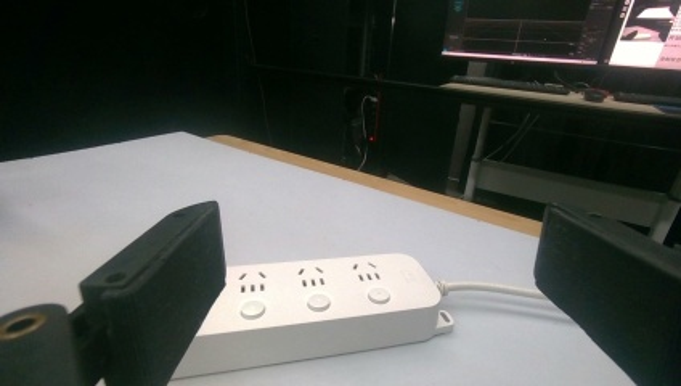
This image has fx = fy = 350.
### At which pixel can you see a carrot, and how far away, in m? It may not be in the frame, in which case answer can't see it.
can't see it

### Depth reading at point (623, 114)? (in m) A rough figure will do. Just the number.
0.96

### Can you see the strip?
yes

